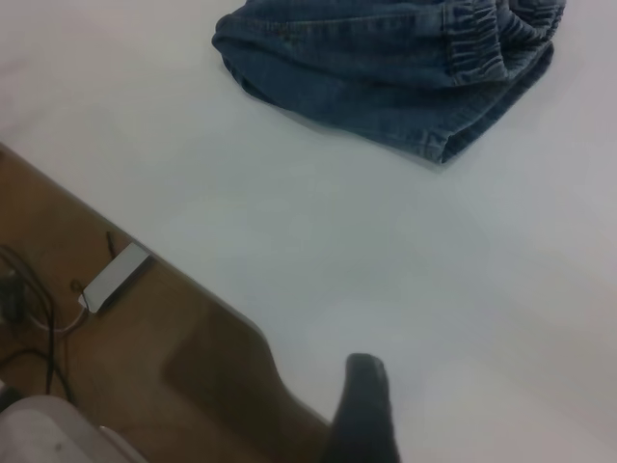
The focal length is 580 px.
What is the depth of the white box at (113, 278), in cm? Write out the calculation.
Real size ≈ 7.0 cm
Opposite edges: (104, 269), (124, 289)
Size in the image = √((124 − 104)² + (289 − 269)²) = 28 px
Distance = focal length × real size ÷ size in the image = 580 × 7.0 ÷ 28 = 145.0 cm
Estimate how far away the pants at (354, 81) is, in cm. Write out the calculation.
Real size ≈ 27.8 cm
Opposite edges: (236, 81), (536, 81)
Size in the image = 536 − 236 = 300 px
Distance = focal length × real size ÷ size in the image = 580 × 27.8 ÷ 300 = 53.7 cm
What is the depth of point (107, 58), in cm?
59.9
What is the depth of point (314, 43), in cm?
52.1
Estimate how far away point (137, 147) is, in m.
0.54
